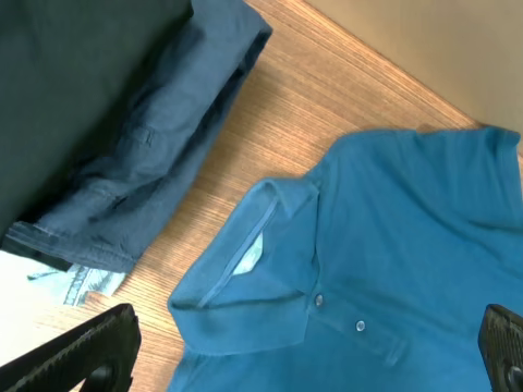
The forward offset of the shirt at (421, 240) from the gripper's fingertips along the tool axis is 29.5 centimeters.
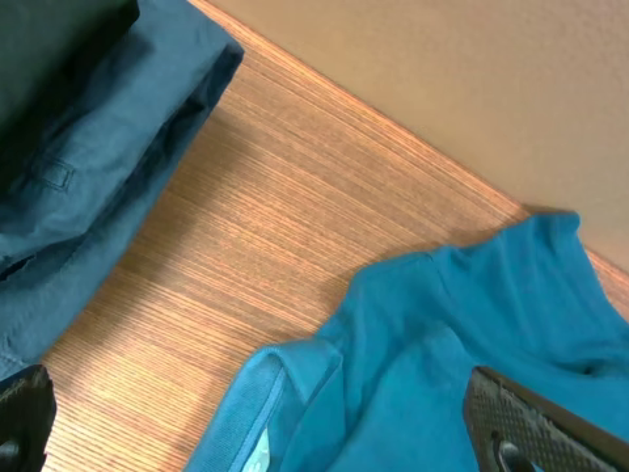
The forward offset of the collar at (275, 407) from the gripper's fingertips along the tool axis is 14.1 centimeters.
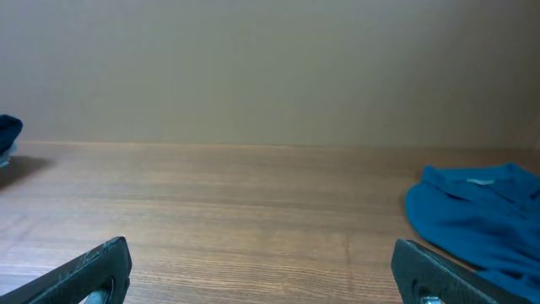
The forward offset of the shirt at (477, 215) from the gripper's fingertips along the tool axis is 22.6 centimeters.
